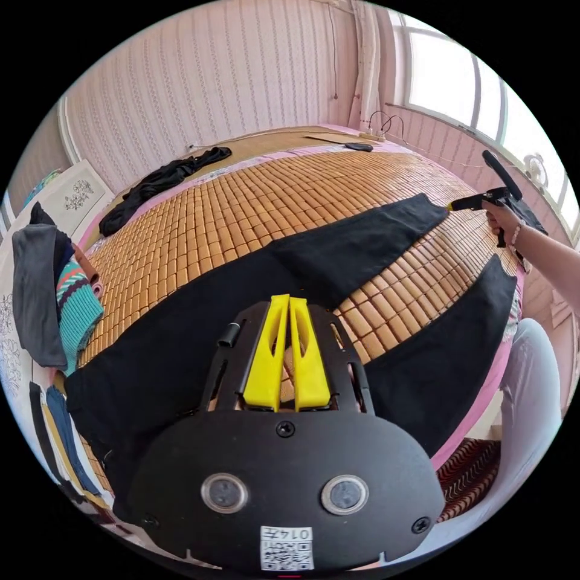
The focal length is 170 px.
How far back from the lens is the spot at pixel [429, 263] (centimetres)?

Seen from the camera, the spot at pixel [429, 263] lies at a depth of 27.8 cm.

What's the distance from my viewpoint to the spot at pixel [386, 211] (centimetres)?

The depth of the spot at pixel [386, 211] is 36.5 cm.

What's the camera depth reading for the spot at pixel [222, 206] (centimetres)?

The range from the camera to the spot at pixel [222, 206] is 41.3 cm.

